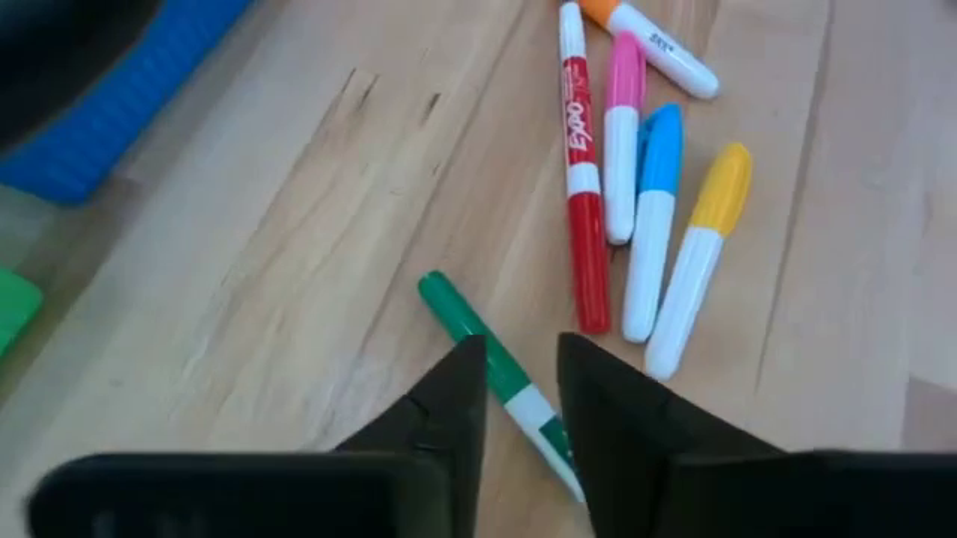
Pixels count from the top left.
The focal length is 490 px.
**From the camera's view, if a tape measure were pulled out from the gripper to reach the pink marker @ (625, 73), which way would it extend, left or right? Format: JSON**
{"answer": "right"}

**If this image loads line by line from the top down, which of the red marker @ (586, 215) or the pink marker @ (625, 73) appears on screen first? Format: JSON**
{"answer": "the pink marker"}

